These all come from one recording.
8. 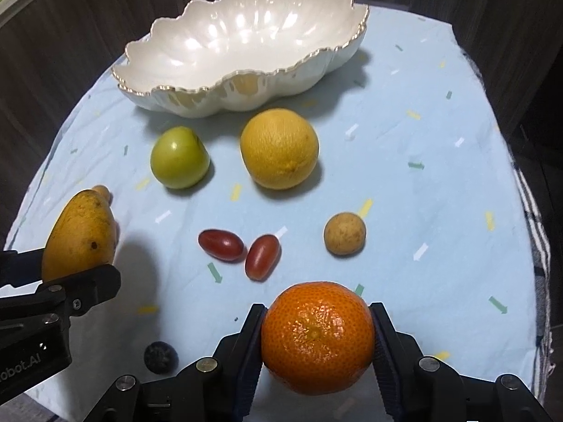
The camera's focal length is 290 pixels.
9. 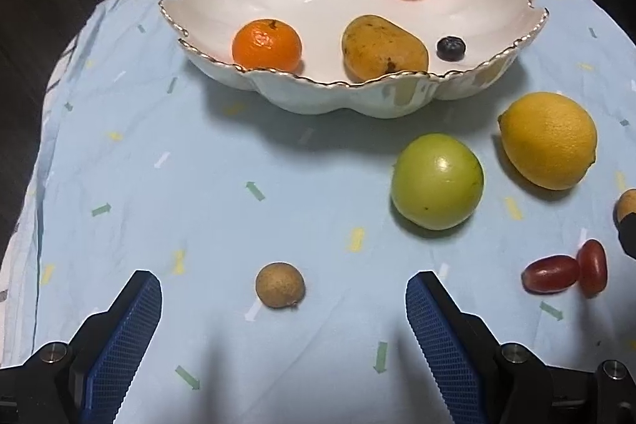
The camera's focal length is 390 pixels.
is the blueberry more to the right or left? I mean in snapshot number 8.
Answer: left
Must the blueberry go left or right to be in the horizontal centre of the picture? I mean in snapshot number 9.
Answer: left
